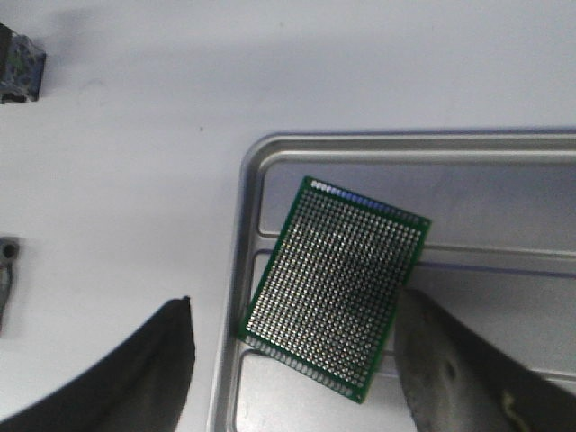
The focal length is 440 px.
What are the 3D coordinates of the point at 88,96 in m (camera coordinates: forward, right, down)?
(0.263, -0.116, -0.064)

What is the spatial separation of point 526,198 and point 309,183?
92 millimetres

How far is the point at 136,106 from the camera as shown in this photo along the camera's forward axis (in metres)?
0.252

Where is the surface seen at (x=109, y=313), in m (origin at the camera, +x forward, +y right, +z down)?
(0.225, -0.089, 0.054)

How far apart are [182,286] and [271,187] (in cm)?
6.6

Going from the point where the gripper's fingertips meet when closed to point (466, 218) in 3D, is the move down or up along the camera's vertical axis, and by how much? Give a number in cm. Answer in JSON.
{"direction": "up", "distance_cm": 2.7}

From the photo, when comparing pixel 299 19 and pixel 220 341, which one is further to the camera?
pixel 299 19

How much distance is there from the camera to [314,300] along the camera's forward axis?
0.197 meters

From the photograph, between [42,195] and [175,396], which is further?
[42,195]

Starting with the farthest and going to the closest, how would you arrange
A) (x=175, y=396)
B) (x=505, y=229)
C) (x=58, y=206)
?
(x=58, y=206) → (x=505, y=229) → (x=175, y=396)

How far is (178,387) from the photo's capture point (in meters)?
0.103

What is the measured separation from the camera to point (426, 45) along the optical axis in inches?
8.41

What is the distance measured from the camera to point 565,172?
18.2 cm

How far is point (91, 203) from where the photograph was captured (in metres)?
0.244

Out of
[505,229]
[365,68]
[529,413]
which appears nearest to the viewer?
[529,413]

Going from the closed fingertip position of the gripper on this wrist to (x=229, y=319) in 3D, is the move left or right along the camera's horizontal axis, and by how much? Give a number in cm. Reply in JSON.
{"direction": "left", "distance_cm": 2.9}

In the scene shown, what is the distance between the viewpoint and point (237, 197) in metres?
0.217

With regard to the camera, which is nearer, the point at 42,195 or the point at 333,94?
the point at 333,94

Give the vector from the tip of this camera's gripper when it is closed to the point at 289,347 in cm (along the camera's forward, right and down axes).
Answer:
(7.8, -0.1, 3.0)

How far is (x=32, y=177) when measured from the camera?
0.260 meters

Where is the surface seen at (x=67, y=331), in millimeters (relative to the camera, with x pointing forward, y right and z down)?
(229, -112, 64)

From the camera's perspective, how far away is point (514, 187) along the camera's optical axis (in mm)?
186

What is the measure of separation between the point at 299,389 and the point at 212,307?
0.055 metres

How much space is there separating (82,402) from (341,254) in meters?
0.140

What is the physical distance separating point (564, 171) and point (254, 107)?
144mm

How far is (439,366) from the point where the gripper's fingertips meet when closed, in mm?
39

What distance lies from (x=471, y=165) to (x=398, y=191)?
3.2 centimetres
